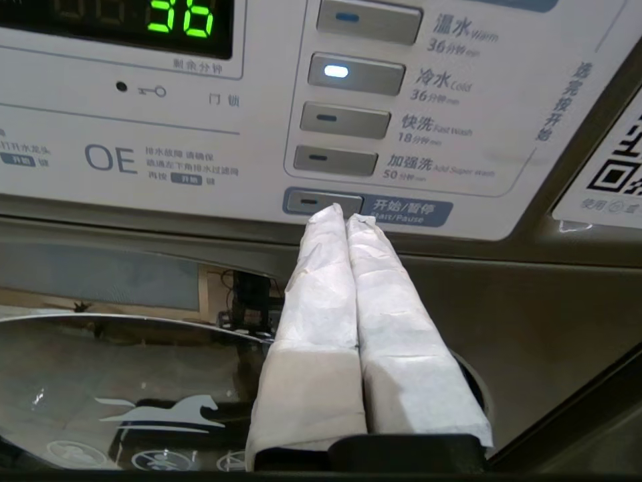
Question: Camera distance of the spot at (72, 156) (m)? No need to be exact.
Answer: 0.14 metres

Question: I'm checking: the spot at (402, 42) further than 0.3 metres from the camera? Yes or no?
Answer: No

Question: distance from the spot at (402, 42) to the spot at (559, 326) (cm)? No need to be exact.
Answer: 20 centimetres

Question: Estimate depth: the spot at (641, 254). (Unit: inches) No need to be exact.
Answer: 8 inches

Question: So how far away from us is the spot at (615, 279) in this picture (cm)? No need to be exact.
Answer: 22 centimetres

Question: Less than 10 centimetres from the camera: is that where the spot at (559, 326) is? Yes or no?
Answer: No

